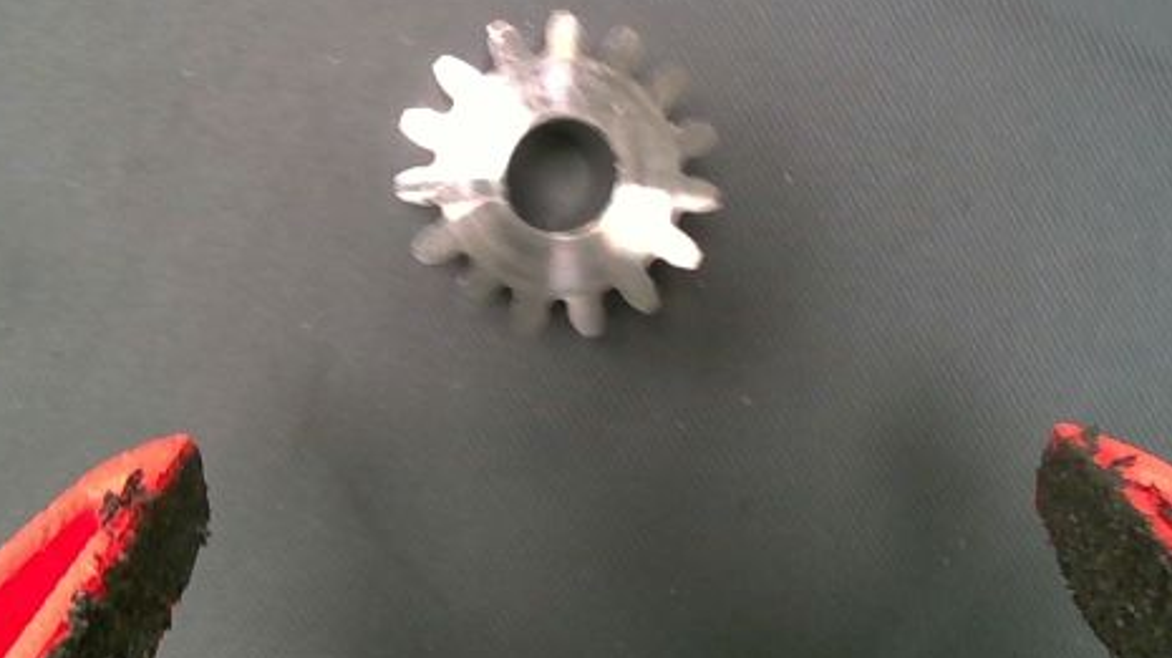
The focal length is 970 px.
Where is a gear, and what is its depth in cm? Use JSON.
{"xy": [565, 86], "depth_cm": 13.3}
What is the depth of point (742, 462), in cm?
15.8
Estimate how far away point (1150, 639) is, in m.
0.081
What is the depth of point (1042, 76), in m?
0.161
